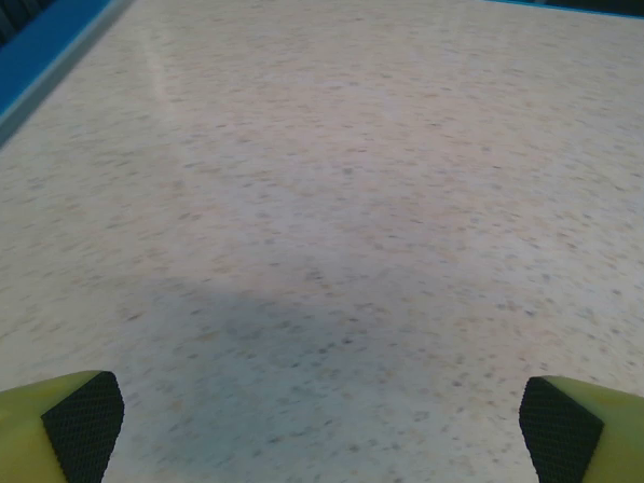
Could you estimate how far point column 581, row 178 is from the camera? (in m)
0.268 metres or so.
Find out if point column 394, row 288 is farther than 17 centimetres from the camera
Yes
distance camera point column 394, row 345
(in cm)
20.1 centimetres.
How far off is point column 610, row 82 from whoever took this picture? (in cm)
Point column 610, row 82 sits about 32.7 centimetres away.
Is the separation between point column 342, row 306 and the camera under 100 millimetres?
No
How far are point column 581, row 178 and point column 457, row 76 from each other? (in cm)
Roughly 12.1 centimetres.
